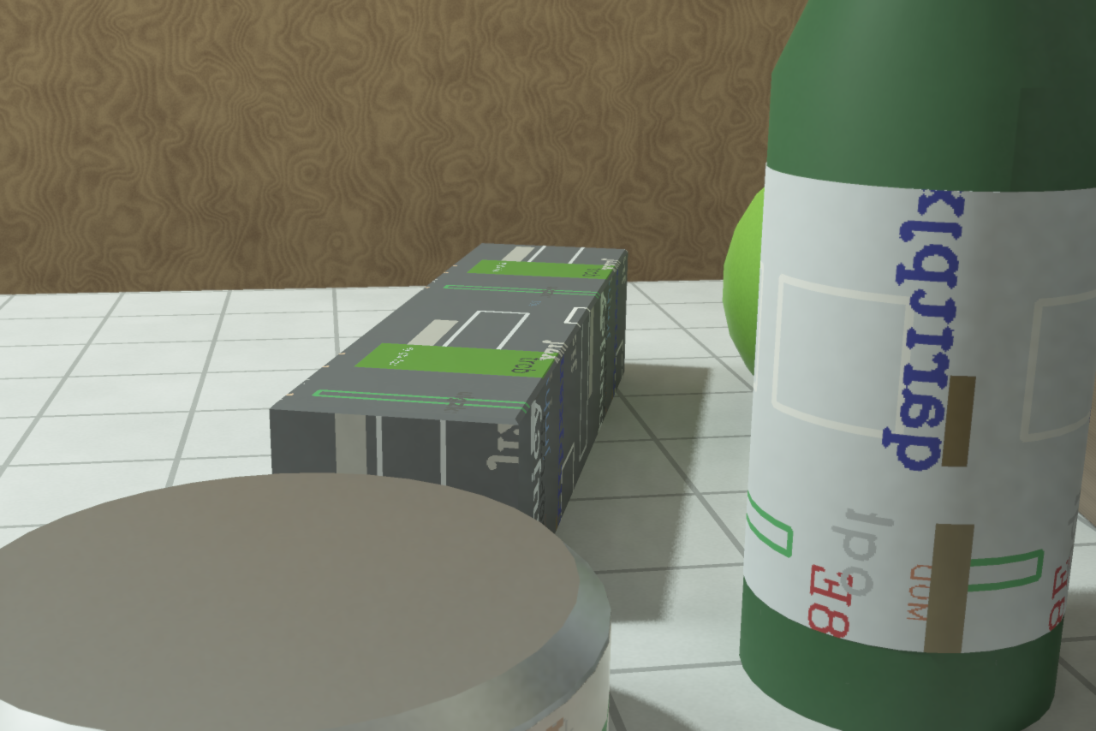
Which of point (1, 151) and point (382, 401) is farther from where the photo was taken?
point (1, 151)

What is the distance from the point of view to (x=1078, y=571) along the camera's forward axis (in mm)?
257

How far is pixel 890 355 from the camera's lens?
182 mm

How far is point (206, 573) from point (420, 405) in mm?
69

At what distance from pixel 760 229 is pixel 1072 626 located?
128 mm

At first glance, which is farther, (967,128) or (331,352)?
(331,352)

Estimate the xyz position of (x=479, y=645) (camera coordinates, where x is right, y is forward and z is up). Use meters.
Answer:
(-0.008, 0.149, -0.032)

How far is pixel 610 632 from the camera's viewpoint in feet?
0.537

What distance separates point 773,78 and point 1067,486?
74 millimetres

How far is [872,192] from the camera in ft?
0.586

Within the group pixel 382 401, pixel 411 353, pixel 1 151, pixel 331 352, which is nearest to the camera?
pixel 382 401

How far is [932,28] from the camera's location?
0.568ft

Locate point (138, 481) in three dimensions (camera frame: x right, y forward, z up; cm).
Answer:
(-9.3, 29.9, -2.6)

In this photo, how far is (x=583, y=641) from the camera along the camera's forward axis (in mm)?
155

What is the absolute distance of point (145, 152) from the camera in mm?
605

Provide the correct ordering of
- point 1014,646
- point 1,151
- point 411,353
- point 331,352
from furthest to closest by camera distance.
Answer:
point 1,151 > point 331,352 > point 411,353 > point 1014,646

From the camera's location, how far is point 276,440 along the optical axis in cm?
23.0

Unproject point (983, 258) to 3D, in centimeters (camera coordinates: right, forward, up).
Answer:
(5.8, 17.6, 1.4)

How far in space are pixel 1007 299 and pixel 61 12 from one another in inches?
20.21

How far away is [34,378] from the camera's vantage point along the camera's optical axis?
380mm

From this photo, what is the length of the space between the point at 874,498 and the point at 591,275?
0.166 meters

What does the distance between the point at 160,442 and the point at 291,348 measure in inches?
3.77

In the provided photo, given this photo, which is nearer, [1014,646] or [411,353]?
[1014,646]
